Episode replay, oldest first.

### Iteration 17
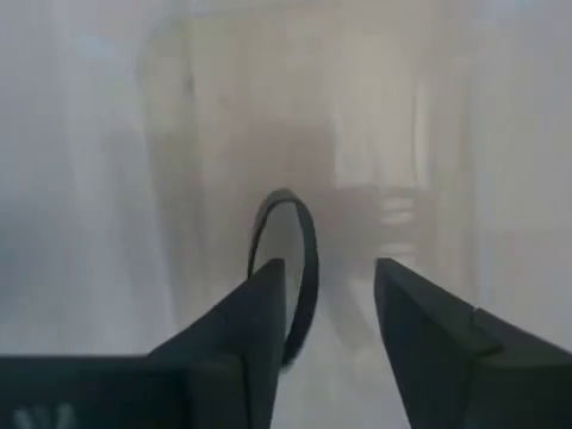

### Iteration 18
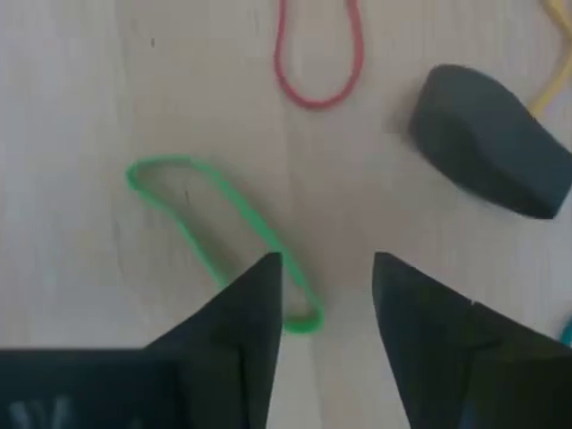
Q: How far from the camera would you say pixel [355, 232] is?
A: It's 12.7 cm away.
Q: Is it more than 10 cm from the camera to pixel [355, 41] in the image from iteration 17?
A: Yes
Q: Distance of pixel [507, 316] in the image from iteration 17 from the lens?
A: Its depth is about 14.9 cm.
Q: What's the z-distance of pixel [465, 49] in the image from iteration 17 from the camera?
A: I'd say 13.3 cm.
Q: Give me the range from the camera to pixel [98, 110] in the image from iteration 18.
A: Its depth is about 11.9 cm.
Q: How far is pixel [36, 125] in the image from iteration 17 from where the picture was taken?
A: Depth: 13.6 cm.
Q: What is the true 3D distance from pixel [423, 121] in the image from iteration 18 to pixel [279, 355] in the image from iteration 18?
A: Estimated: 8.8 cm.
